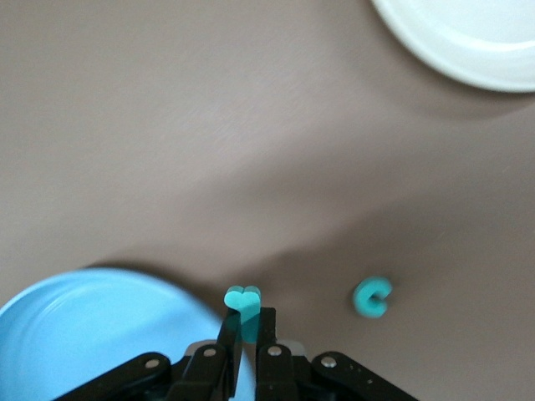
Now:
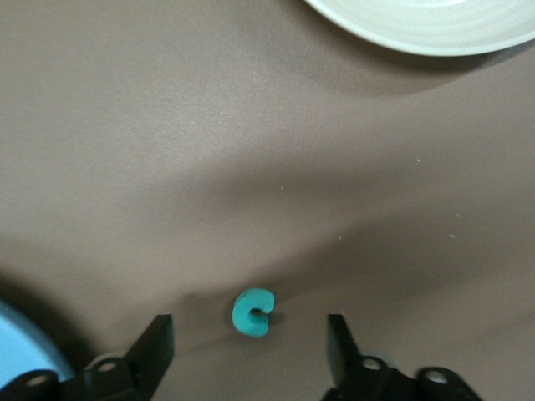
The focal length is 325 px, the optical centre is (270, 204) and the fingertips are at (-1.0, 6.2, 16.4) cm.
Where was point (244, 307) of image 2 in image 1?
[365, 294]
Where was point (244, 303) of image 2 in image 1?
[365, 291]
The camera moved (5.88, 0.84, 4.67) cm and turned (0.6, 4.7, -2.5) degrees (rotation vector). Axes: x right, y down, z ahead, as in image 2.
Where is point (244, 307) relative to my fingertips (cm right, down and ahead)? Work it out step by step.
In image 1: (365, 294)
Lens distortion: small
Corrected for the turn = (365, 294) rotated by (-0.6, -4.7, 2.5) degrees = (333, 299)
Disparity in x = 333 − 244 = 89 px
Pixels from centre = 333 − 270 = 63 px
Depth = (focal length × move right − pixels from centre × move ahead) / disparity = (325 × 5.88 − 63 × 4.67) / 89 = (1911 − 294.21) / 89 = 1616.79 / 89 = 18.2 cm
Right of the camera = (x − centre x) × depth / focal length = (244 − 270) × 18.2 / 325 = -1.5 cm
Down from the camera = (y − centre y) × depth / focal length = (307 − 204) × 18.2 / 325 = 5.8 cm
Offset = (right, down, depth) − fingertips = (-1.5, 5.8, 18.2) − (-1.0, 6.2, 16.4) = (-0.5, -0.4, 1.8) cm
Between the fingers? no
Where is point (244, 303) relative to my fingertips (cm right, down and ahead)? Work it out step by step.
In image 1: (365, 291)
Lens distortion: small
Corrected for the turn = (365, 291) rotated by (-0.6, -4.7, 2.5) degrees = (333, 296)
Disparity in x = 333 − 244 = 89 px
Pixels from centre = 333 − 270 = 63 px
Depth = (focal length × move right − pixels from centre × move ahead) / disparity = (325 × 5.88 − 63 × 4.67) / 89 = (1911 − 294.21) / 89 = 1616.79 / 89 = 18.2 cm
Right of the camera = (x − centre x) × depth / focal length = (244 − 270) × 18.2 / 325 = -1.5 cm
Down from the camera = (y − centre y) × depth / focal length = (303 − 204) × 18.2 / 325 = 5.5 cm
Offset = (right, down, depth) − fingertips = (-1.5, 5.5, 18.2) − (-1.0, 6.2, 16.4) = (-0.5, -0.7, 1.8) cm
Between the fingers? no
